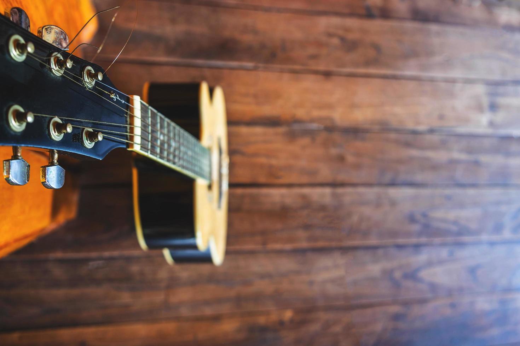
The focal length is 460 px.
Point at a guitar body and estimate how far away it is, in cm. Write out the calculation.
Position in the image: (178, 194)
Opposite edges: (180, 261), (191, 84)
Apparent size = √((191 − 180)² + (261 − 84)²) = 177 px
Actual size ≈ 38.0 cm
Depth = focal length × actual size / apparent size = 460 × 38.0 / 177 = 98.8 cm
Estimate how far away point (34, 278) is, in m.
1.190
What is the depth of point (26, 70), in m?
0.562
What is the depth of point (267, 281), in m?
1.324
